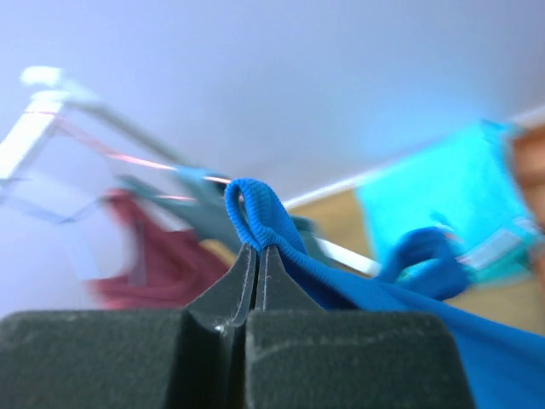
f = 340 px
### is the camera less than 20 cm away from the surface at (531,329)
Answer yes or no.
no

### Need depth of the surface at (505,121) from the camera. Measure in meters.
Maybe 0.584 m.

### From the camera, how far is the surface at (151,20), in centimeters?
51.3 cm, roughly.

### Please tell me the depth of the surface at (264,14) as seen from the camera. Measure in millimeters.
Roughly 492 mm.

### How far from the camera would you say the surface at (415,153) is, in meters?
Somewhere near 0.663 m.

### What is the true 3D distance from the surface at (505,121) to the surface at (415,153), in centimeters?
Best guess: 15.7 cm.

